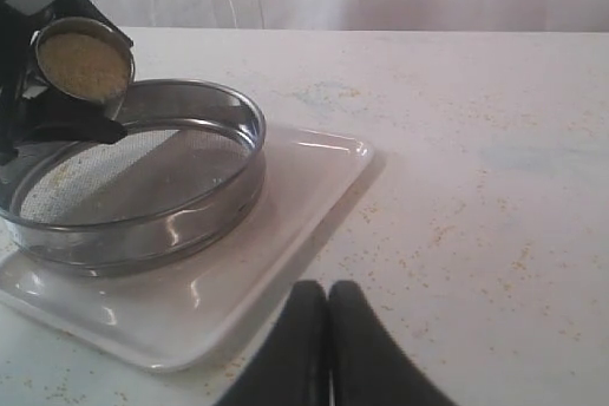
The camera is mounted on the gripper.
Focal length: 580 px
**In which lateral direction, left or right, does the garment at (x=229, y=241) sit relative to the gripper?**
I don't see any garment in this image.

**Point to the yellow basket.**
I can't see the yellow basket here.

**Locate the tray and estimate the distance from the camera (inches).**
(x=256, y=261), 15 inches

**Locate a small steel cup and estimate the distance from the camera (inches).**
(x=85, y=61), 14 inches

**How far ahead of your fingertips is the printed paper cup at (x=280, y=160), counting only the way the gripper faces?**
I can't spot any printed paper cup.

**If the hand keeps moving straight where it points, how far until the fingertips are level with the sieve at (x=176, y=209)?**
9 inches ahead.

